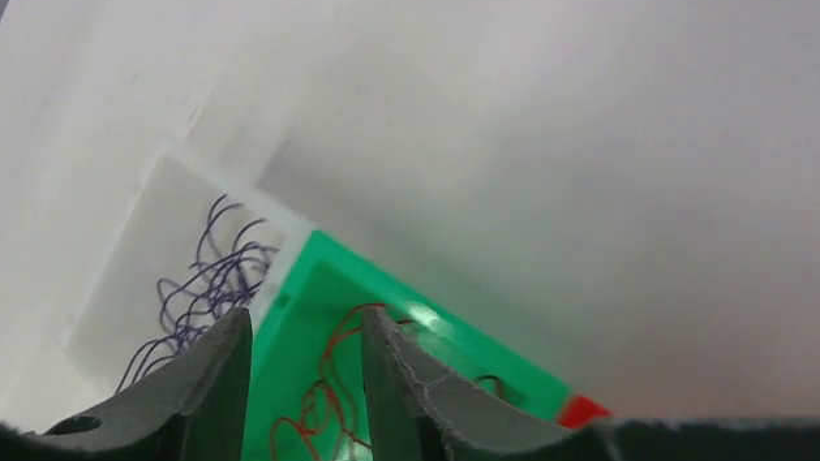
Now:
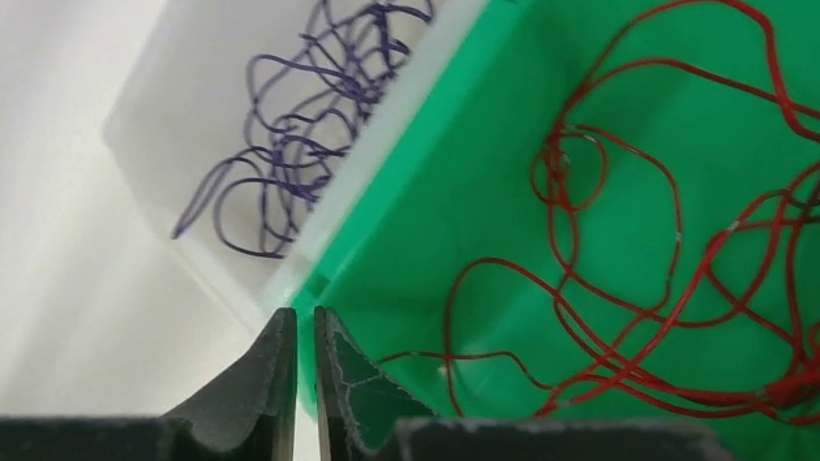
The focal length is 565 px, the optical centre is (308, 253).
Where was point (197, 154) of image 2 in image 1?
[126, 337]
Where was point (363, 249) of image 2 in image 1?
hidden
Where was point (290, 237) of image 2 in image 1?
hidden
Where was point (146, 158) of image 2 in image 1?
[89, 348]
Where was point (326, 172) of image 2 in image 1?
hidden
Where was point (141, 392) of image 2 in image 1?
out of view
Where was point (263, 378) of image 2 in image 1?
on the gripper
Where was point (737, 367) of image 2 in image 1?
out of view
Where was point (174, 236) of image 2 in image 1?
hidden
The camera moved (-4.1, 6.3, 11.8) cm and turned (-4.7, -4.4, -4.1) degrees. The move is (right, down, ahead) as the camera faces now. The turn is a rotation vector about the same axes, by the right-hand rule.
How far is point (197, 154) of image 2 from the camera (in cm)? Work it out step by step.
Match in image 1: (126, 337)
Lens distortion: small
Without the rotation = (126, 337) rotated by (4.7, 4.4, 4.1) degrees = (170, 278)
Parallax in y = 278 - 154 = 124 px
Pixels from centre = 278 - 253 = 25 px
Depth = (focal length * move down - pixels from centre * move ahead) / parallax = (565 * 6.3 - 25 * 11.8) / 124 = (3559.5 - 295) / 124 = 3264.5 / 124 = 26.3 cm
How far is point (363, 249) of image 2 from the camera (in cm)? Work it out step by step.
Match in image 1: hidden, so can't triangulate
Depth ≈ 15.1 cm
